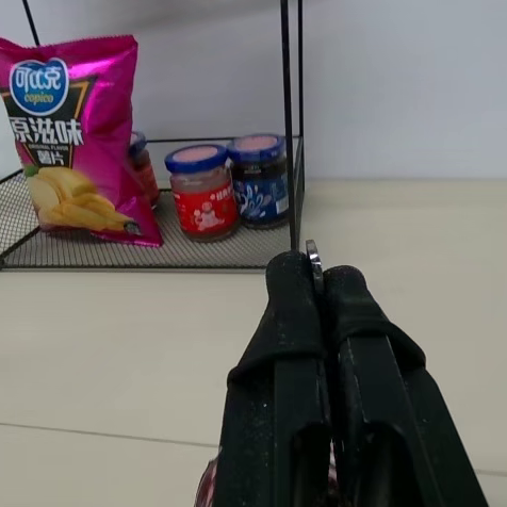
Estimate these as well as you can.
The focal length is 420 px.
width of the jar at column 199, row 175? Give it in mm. It's about 55 millimetres across.
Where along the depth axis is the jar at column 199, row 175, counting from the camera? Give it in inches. Approximately 15.1 inches.
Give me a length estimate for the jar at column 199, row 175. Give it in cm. Maybe 9.2 centimetres.
